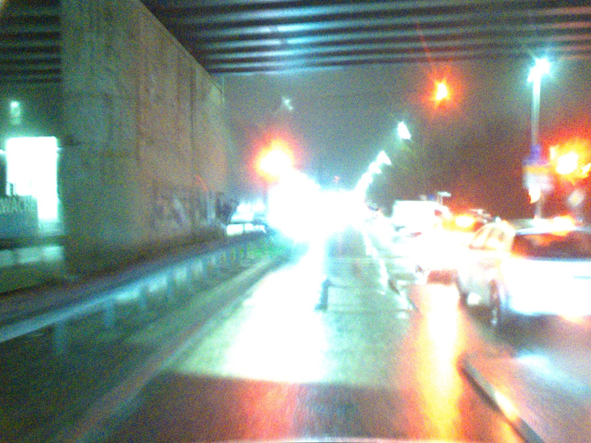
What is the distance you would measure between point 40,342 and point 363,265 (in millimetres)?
11527

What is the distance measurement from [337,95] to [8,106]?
4704cm

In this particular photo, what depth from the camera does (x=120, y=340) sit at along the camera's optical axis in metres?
6.47

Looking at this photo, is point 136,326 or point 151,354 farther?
point 136,326

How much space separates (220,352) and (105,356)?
1309 mm

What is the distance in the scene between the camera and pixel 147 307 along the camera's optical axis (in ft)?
27.7

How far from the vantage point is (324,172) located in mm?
56918

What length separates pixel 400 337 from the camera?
7.38 m

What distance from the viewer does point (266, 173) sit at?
23.6 meters

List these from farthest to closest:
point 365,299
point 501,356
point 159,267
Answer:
point 365,299 > point 159,267 > point 501,356

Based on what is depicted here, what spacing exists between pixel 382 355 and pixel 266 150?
17758 millimetres

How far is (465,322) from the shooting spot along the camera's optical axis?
8.26 meters

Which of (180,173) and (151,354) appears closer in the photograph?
(151,354)

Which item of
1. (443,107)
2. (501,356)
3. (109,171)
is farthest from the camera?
(443,107)

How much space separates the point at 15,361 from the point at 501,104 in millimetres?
38476

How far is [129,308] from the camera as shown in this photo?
8463 millimetres

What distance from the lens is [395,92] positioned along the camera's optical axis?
23.3m

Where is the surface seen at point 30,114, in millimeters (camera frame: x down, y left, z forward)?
(-9847, 25653, 58965)

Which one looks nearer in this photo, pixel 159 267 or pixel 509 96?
pixel 159 267

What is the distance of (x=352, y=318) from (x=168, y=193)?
4678 mm

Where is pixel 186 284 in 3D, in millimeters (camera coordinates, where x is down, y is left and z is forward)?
(1109, 2002, 11084)

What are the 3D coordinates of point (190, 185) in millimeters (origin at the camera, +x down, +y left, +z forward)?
(-750, 2271, 13067)

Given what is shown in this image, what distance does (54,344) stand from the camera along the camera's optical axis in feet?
20.6
